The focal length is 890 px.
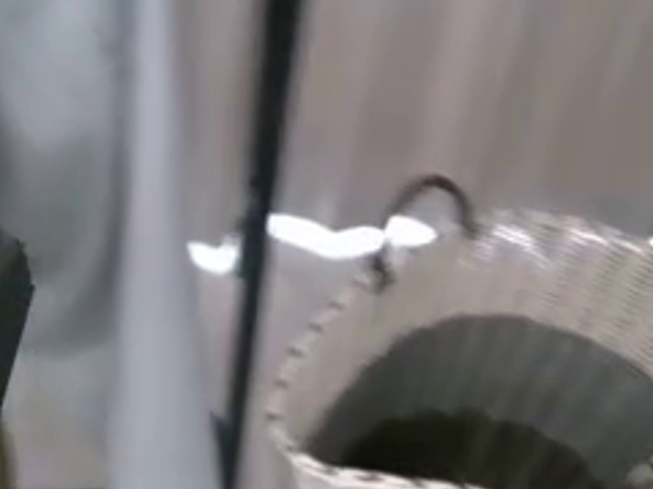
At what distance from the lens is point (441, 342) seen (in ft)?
3.351

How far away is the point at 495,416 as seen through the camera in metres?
1.105

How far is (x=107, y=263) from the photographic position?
24.35 inches

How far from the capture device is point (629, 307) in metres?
0.982

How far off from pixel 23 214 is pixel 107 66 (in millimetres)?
152

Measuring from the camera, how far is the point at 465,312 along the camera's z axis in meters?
1.003

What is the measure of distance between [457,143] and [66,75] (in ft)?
3.479

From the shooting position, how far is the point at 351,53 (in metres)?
1.385

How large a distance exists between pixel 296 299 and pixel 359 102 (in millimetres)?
338

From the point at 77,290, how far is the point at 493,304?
0.521 meters

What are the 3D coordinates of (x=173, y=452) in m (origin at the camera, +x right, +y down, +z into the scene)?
(-0.108, 0.147, 0.616)

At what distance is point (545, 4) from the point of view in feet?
4.473

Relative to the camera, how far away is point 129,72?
0.495 meters

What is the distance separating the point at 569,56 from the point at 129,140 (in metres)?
1.065

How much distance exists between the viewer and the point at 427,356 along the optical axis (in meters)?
1.027

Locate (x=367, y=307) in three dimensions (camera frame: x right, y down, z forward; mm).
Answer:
(39, 61, 850)

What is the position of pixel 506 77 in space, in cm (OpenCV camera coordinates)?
(28.6, -26.5, 143.2)
